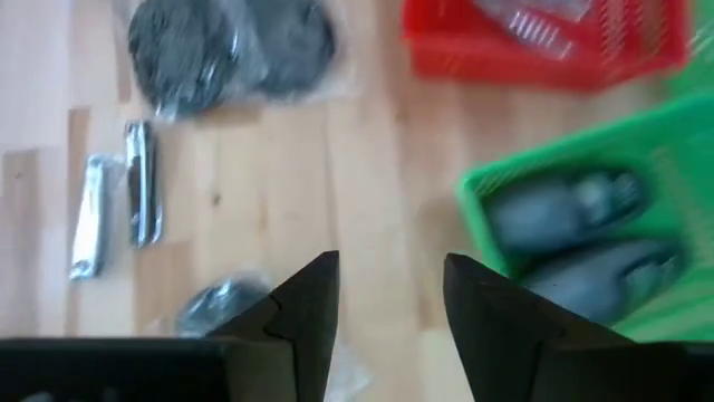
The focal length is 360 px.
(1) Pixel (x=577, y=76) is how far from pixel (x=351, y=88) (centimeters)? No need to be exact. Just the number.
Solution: 14
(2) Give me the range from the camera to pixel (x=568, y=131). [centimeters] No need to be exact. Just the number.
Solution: 24
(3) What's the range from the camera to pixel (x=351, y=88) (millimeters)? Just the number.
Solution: 248
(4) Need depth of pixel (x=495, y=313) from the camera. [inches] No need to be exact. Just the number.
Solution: 3
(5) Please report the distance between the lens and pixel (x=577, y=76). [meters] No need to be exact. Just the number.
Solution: 0.21
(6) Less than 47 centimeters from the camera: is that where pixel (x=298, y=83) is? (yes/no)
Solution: yes
